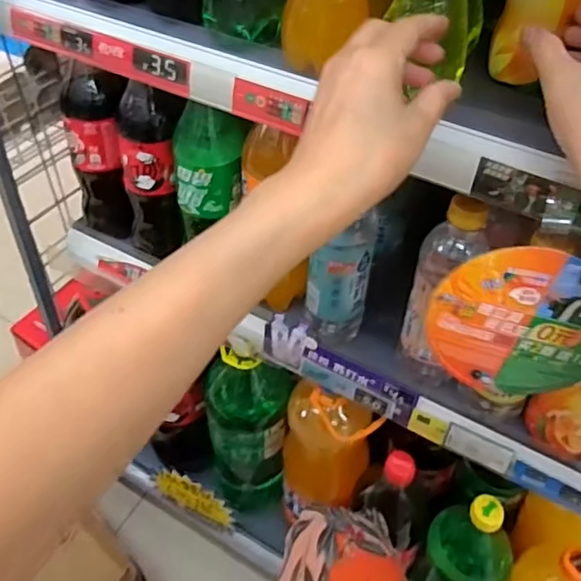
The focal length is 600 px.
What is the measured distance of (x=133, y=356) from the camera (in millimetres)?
246

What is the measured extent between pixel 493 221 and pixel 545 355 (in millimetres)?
194

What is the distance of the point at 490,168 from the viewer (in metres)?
0.377

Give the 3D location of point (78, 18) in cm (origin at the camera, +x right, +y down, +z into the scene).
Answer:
(-18.3, -23.5, 49.4)

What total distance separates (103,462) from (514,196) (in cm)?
28.0

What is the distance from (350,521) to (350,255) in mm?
250

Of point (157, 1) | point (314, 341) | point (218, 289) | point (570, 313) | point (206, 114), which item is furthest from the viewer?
point (314, 341)

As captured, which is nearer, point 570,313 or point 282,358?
point 570,313

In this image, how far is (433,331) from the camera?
0.371 m

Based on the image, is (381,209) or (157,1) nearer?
(157,1)

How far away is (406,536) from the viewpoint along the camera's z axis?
70.1 centimetres

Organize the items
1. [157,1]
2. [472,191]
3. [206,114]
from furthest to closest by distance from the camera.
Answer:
[206,114] > [157,1] > [472,191]

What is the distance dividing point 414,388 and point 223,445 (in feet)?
0.937

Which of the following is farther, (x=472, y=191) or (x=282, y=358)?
(x=282, y=358)

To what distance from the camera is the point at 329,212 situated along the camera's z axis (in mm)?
273

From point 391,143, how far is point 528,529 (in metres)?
0.607

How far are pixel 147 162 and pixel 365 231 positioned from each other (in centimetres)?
23.4

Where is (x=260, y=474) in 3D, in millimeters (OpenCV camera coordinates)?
(-38, 239, 872)

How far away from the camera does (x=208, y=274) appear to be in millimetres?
260

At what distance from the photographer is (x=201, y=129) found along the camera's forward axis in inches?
21.81

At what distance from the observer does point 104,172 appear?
66.6 centimetres

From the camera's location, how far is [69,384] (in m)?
0.238

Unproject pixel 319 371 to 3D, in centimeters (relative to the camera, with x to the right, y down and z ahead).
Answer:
(3.1, 7.8, 64.3)
